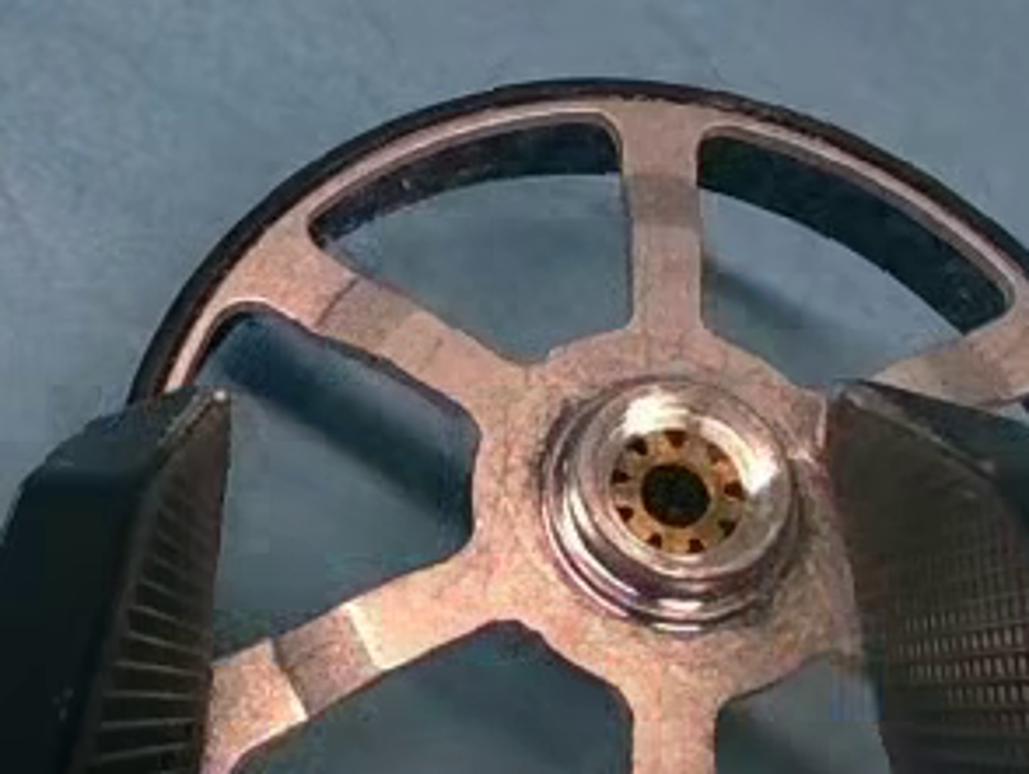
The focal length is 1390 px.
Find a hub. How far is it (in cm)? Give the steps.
Position in the image: (666, 481)
Edges: (619, 606), (713, 387)
Span in the image = √((713 − 619)² + (606 − 387)²) = 238 px
Real span ≈ 1.8 cm
Depth = focal length × real span ÷ span in the image = 1390 × 1.8 ÷ 238 = 10.5 cm
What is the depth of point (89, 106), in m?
0.141
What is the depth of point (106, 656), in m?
0.070
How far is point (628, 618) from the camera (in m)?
0.100
